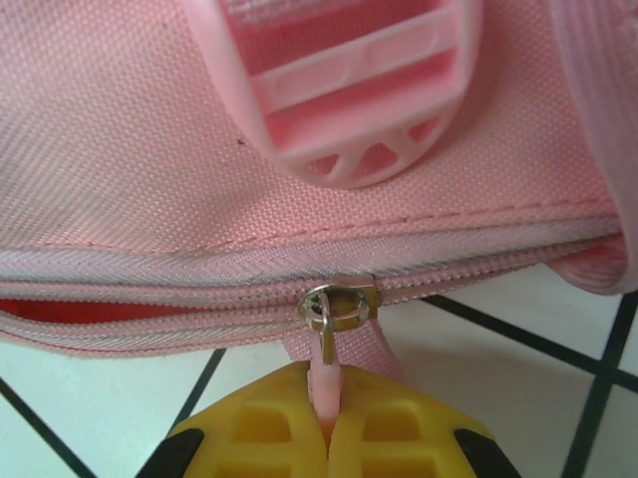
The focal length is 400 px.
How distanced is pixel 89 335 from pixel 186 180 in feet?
0.135

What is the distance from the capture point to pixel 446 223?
0.065 meters

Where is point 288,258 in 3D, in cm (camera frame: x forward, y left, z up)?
(6.7, 0.5, -0.3)

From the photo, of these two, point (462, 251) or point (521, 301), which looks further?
point (521, 301)

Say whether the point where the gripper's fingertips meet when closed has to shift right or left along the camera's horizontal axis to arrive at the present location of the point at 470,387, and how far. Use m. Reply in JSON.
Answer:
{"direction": "right", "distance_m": 0.038}

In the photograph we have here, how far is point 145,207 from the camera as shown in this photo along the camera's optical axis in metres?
0.063

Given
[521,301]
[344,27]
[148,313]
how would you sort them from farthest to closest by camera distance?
[521,301]
[148,313]
[344,27]

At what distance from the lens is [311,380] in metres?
0.071

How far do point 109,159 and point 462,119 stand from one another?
0.054m

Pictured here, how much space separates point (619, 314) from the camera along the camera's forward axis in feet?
0.326

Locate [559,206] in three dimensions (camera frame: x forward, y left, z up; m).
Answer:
(0.063, -0.039, 0.006)

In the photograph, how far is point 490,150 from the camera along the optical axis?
62 mm

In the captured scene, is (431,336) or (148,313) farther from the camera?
(431,336)

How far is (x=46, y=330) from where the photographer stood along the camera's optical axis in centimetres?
7.6

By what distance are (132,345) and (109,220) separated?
0.031 metres

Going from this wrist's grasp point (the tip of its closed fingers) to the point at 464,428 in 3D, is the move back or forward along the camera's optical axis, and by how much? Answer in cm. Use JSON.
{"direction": "back", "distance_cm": 3.0}

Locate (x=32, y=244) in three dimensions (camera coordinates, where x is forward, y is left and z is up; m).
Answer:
(0.066, 0.049, 0.000)

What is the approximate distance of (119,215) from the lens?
0.210ft

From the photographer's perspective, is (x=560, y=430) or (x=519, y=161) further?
(x=560, y=430)

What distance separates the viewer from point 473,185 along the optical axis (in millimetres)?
64

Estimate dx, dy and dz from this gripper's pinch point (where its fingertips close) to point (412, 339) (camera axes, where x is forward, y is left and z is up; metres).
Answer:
(0.019, -0.025, 0.007)

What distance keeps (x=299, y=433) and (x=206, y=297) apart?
0.091 ft

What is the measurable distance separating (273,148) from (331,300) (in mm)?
29

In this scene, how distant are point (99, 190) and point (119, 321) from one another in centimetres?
2.9

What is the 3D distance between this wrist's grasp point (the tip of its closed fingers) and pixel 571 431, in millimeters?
59

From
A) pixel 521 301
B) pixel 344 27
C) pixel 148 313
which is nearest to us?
pixel 344 27

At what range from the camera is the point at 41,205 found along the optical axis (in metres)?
0.063
